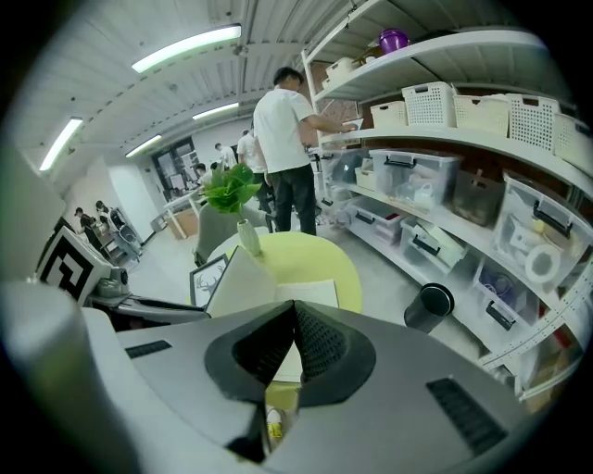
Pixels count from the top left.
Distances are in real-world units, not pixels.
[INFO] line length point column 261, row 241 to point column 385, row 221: 785 mm
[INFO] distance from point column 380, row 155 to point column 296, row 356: 914 mm
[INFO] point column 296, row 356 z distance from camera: 213 mm
